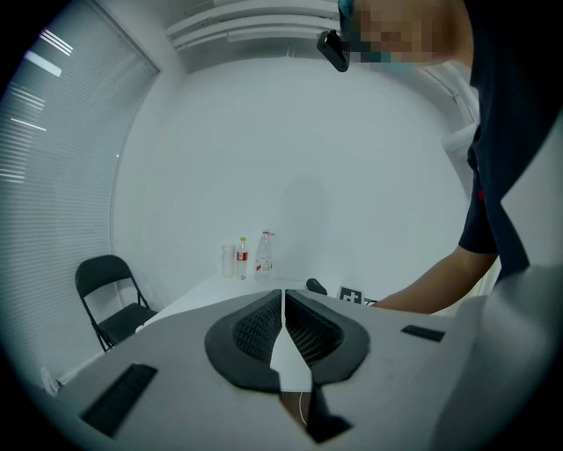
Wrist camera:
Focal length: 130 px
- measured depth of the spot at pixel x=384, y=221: 752 millimeters
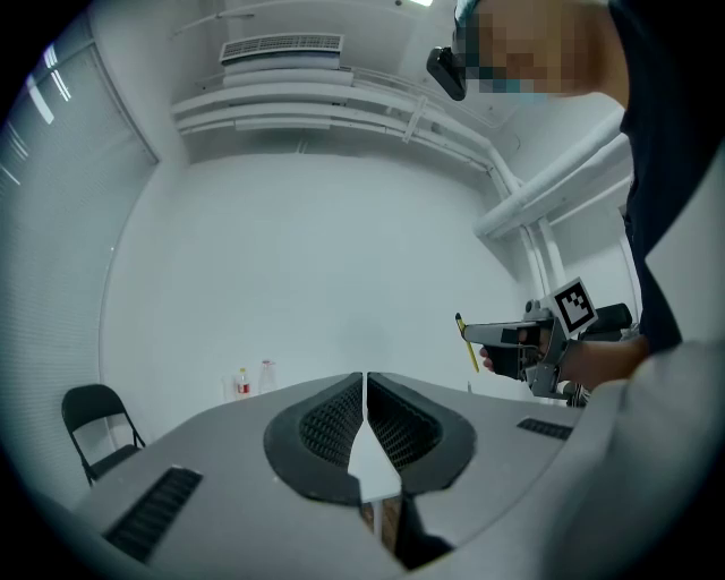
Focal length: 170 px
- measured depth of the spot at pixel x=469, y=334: 228 millimeters
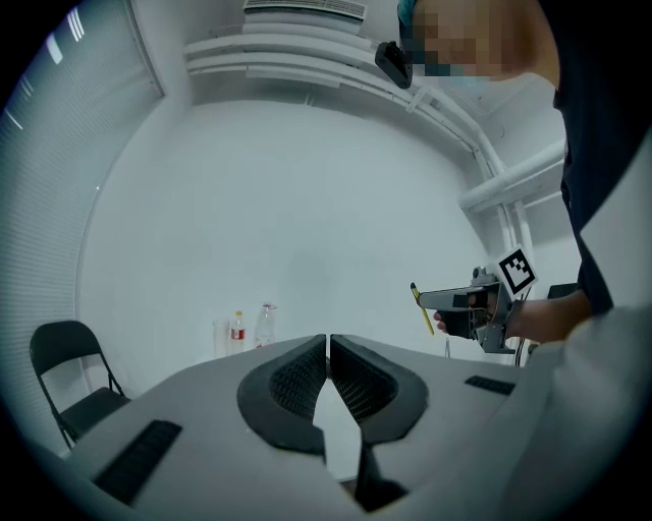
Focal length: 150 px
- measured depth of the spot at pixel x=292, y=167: 903 millimeters
